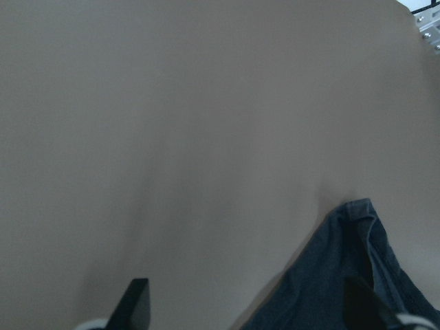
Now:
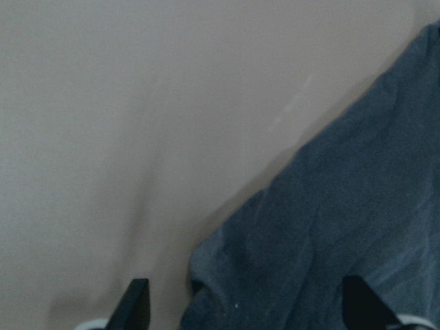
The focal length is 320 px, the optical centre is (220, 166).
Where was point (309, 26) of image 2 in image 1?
[231, 215]
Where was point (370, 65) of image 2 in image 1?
[291, 237]
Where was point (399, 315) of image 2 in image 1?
out of view
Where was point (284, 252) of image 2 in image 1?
out of view
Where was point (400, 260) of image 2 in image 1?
out of view
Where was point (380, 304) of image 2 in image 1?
on the gripper
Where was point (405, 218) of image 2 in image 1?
out of view
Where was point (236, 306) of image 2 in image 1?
out of view
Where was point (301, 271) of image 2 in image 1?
out of view
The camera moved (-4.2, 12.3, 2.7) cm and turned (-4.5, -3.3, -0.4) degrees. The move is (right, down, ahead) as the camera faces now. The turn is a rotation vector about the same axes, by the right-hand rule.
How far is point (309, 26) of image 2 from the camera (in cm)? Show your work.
Same point in image 1: (231, 215)
Lens distortion: small
Corrected for the turn = (231, 215) rotated by (4.5, 3.3, 0.4) degrees = (249, 190)
Parallax in y = 190 - 26 = 164 px
Pixels from centre = 190 - 166 = 24 px
Depth = (focal length * move down - pixels from centre * move ahead) / parallax = (320 * 12.3 - 24 * 2.7) / 164 = (3936 - 64.8) / 164 = 3871.2 / 164 = 23.6 cm
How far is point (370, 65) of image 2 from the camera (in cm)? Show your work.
Same point in image 1: (291, 237)
Lens distortion: small
Corrected for the turn = (291, 237) rotated by (4.5, 3.3, 0.4) degrees = (309, 212)
Parallax in y = 212 - 65 = 147 px
Pixels from centre = 212 - 166 = 46 px
Depth = (focal length * move down - pixels from centre * move ahead) / parallax = (320 * 12.3 - 46 * 2.7) / 147 = (3936 - 124.2) / 147 = 3811.8 / 147 = 25.9 cm
